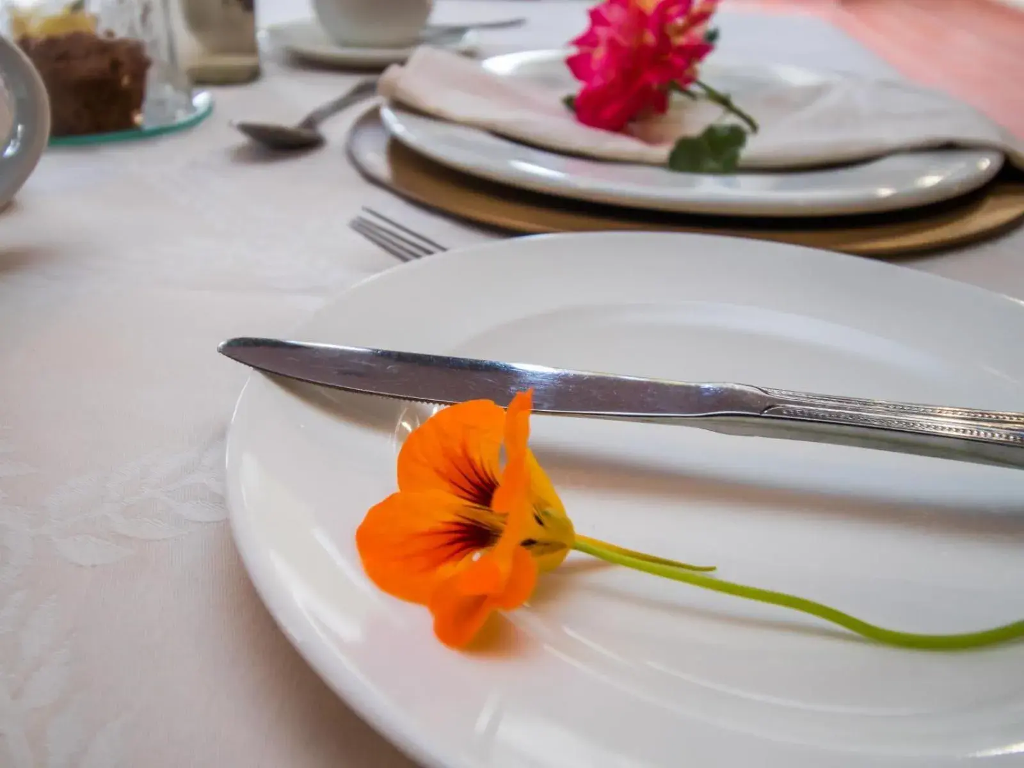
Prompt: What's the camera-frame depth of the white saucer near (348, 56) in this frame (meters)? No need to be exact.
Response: approx. 0.61m

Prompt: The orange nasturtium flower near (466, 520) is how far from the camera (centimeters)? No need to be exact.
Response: approx. 23cm

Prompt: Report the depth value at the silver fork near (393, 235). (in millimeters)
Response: approx. 372mm

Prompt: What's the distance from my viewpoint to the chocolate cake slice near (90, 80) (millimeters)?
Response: approx. 451mm

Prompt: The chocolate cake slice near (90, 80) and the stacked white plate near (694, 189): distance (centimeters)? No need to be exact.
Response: approx. 29cm

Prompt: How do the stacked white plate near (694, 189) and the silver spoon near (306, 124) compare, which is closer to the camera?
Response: the stacked white plate

